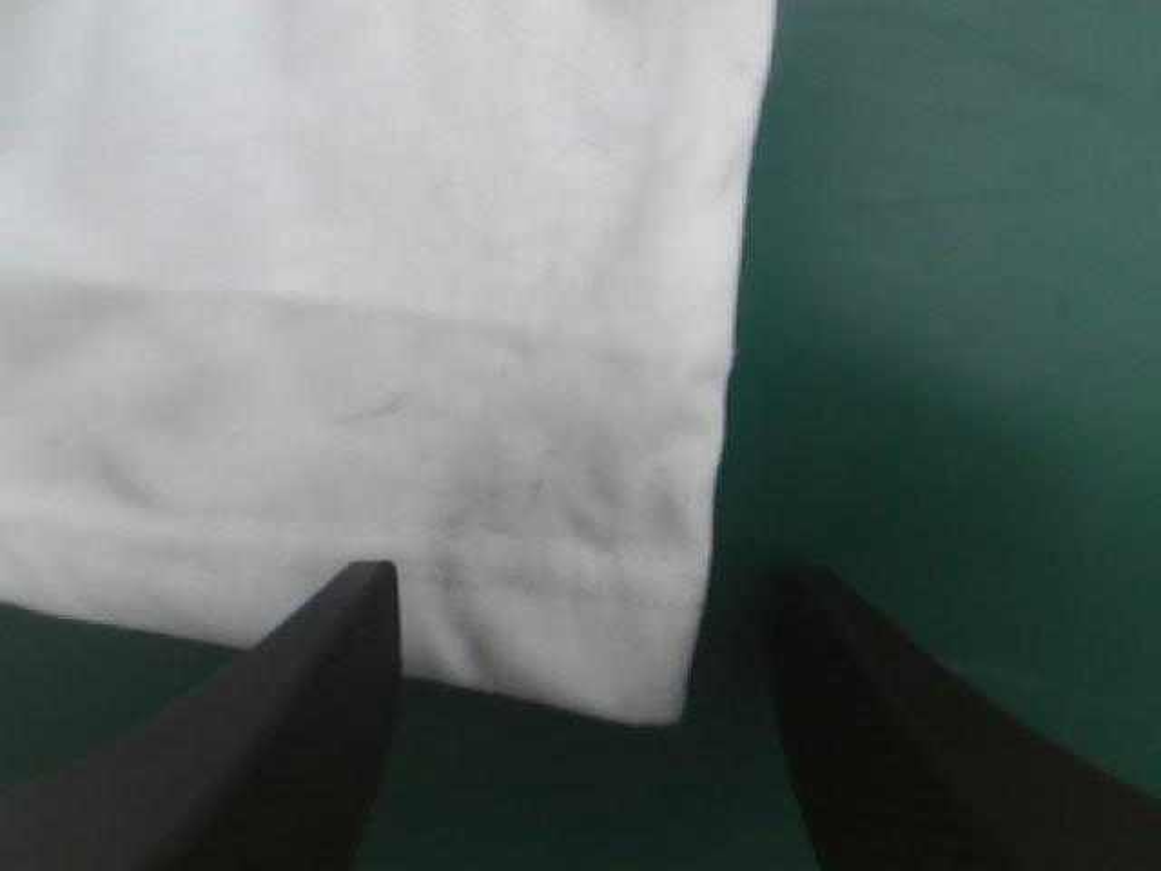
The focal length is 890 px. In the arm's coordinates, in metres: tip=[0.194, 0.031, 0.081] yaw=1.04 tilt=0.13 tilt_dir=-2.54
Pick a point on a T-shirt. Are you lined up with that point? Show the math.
T-shirt: pixel (365, 273)
Spot straight below the gripper: (593, 601)
Offset right in the image ≈ -0.031 m
Offset up in the image ≈ 0.045 m
Image right, in the arm's axes = (cos(yaw), sin(yaw)) = (cos(1.04), sin(1.04)) = (0.506, 0.862)
Image up, in the arm's axes = (-sin(yaw), cos(yaw)) = (-0.862, 0.506)
Move = offset right × image right + offset up × image up = -0.031 × (0.506, 0.862) + 0.045 × (-0.862, 0.506) = (-0.054, -0.004) m
Target = tip + move = (0.194, 0.031) + (-0.054, -0.004) = (0.140, 0.027) m
Distance to move = √((-0.054)² + (-0.004)²) = 0.054 m
Lined up (within 0.02 m)? 0.054 ≥ 0.02, so no
